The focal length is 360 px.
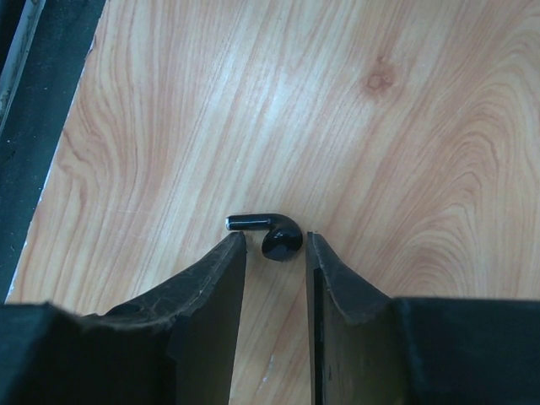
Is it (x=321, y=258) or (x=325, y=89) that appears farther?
(x=325, y=89)

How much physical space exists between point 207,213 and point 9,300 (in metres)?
0.096

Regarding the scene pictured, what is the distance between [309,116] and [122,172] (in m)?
0.081

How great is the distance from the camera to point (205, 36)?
14.8 centimetres

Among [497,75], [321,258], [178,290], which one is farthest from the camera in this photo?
[497,75]

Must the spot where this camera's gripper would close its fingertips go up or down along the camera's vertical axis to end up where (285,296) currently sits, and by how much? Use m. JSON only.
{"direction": "down", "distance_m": 0.023}

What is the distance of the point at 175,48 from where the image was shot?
0.149 metres

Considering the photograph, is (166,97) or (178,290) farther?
(166,97)

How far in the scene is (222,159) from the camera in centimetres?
15.2

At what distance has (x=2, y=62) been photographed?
156 millimetres

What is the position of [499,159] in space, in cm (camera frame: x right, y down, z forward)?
(9.5, -1.8, 14.5)

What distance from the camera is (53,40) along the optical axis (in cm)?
15.6

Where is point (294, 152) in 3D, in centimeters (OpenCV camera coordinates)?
(1.0, -2.1, 15.0)

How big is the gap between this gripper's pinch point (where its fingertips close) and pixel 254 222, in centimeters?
1.1

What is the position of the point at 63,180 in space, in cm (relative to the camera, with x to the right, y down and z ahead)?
(-8.7, -0.9, 15.6)

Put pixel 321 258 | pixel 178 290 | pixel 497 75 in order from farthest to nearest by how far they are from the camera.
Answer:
pixel 497 75
pixel 321 258
pixel 178 290

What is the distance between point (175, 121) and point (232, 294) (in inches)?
3.03

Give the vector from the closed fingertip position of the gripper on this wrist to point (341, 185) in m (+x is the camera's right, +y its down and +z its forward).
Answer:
(0.029, -0.024, 0.000)

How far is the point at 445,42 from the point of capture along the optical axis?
142 mm

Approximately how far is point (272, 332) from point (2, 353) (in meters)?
0.133

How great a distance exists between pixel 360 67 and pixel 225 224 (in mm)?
85

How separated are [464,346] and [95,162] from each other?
0.156 m

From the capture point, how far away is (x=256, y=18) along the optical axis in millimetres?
146

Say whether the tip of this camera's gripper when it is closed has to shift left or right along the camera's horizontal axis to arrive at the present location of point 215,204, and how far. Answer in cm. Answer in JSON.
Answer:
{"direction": "left", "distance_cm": 2.3}

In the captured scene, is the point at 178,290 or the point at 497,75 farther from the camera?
the point at 497,75

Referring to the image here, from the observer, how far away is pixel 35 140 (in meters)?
0.163

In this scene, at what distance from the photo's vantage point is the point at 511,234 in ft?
0.482
